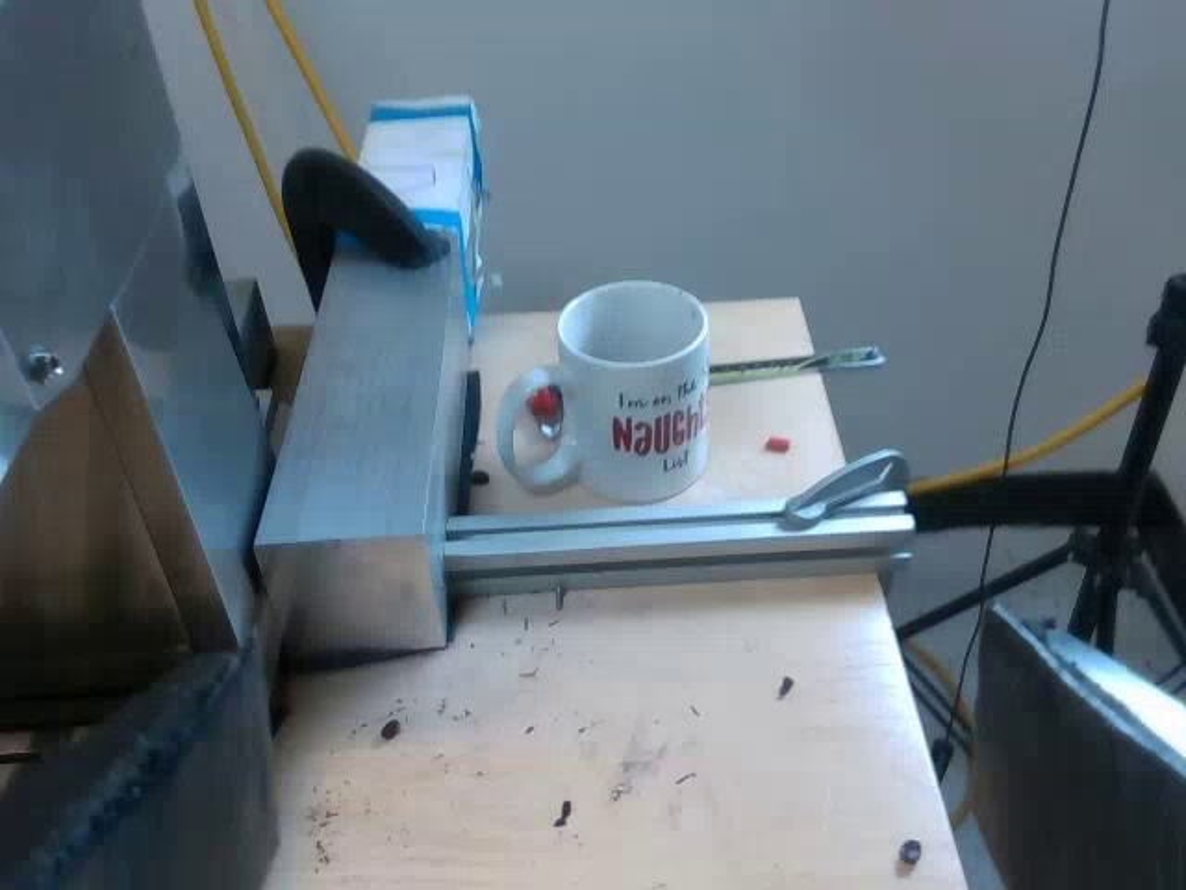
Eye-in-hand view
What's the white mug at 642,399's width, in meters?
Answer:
0.106 m
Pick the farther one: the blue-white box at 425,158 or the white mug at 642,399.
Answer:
the blue-white box
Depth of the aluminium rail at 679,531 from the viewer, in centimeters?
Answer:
58.3 cm
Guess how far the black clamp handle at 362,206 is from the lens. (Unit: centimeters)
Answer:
69.5 cm
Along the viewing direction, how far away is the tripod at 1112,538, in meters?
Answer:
1.061 m
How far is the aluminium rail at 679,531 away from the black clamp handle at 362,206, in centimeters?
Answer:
29.1 cm
